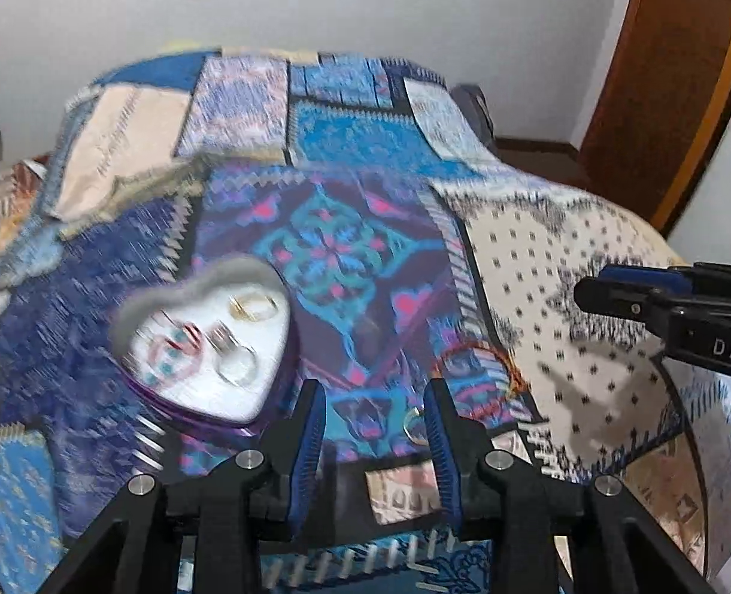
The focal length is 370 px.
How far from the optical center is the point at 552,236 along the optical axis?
1.016 feet

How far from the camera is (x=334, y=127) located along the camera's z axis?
548 millimetres

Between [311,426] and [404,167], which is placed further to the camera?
[404,167]

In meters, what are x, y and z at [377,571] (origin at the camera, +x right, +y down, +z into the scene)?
(0.004, 0.114, 0.122)

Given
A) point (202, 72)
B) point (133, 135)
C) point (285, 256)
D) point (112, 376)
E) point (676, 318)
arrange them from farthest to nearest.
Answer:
point (202, 72) → point (133, 135) → point (285, 256) → point (112, 376) → point (676, 318)

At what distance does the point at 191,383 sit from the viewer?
0.509 feet

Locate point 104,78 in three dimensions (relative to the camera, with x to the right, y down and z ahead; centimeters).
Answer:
(-47.9, -39.5, 45.3)

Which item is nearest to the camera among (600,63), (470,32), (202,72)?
(202,72)

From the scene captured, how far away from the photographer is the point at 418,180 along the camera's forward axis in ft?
1.089

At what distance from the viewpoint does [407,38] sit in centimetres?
123.0

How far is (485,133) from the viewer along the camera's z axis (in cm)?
139.1

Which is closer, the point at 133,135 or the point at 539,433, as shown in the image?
the point at 539,433

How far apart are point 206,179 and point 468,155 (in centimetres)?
43.6

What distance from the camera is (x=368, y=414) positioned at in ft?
0.600

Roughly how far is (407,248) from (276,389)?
140mm

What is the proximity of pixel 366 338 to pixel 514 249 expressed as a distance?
0.509 feet

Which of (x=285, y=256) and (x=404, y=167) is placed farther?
(x=404, y=167)

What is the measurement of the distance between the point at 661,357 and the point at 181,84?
0.752 metres

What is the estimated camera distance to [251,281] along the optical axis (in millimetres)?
195

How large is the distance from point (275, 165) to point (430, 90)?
51.7 centimetres

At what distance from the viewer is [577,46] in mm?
1378

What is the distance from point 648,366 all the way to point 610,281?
9.8cm

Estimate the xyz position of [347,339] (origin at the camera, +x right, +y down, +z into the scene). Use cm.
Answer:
(-1.0, 2.5, 21.2)
